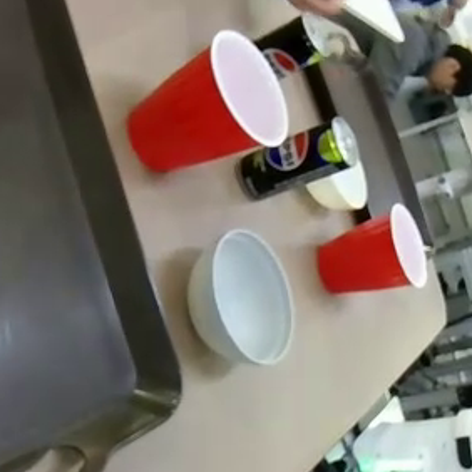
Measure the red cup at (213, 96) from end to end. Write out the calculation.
True span: about 12.3 cm
Endpoints: (129, 116), (276, 82)
Span in pixels = sqrt((276 - 129)^2 + (116 - 82)^2) = 151 px
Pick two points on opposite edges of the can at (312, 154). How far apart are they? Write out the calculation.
True span: about 12.0 cm
Endpoints: (242, 184), (353, 138)
Span in pixels = sqrt((353 - 242)^2 + (184 - 138)^2) = 120 px
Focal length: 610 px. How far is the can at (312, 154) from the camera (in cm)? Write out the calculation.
Distance from the camera = focal length * true span / span in pixels = 610 * 12.0 / 120 = 61.0 cm
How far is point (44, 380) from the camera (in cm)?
35.4
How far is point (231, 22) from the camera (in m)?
0.675
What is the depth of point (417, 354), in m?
0.911
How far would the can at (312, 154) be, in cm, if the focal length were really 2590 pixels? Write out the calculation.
Distance from the camera = focal length * true span / span in pixels = 2590 * 12.0 / 120 = 259.0 cm
